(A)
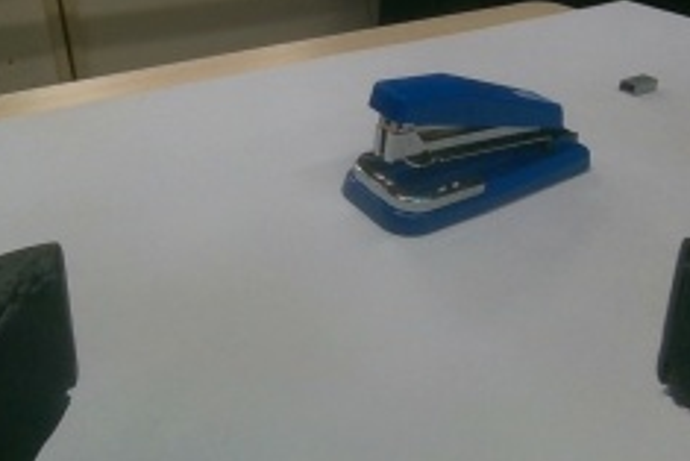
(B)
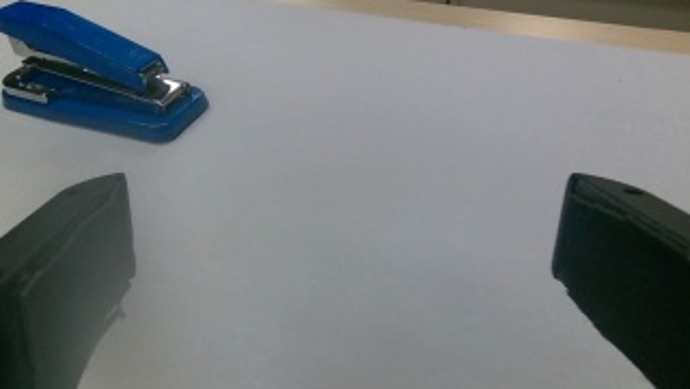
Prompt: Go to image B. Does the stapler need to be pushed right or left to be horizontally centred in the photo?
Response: Right

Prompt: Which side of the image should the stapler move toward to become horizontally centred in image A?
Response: Left

